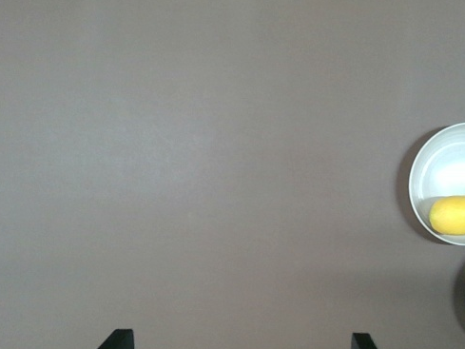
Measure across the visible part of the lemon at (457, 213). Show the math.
Physical span ≈ 5.8 cm
Edges: (457, 196), (457, 234)
Span in the image = 234 - 196 = 38 px
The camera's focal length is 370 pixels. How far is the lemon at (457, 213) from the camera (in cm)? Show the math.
Distance = focal length × physical span / span in the image = 370 × 5.8 / 38 = 56.5 cm
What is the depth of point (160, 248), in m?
0.615
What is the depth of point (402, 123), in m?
0.603
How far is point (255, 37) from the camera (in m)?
0.592
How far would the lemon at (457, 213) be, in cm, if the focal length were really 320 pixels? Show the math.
Distance = focal length × physical span / span in the image = 320 × 5.8 / 38 = 48.8 cm
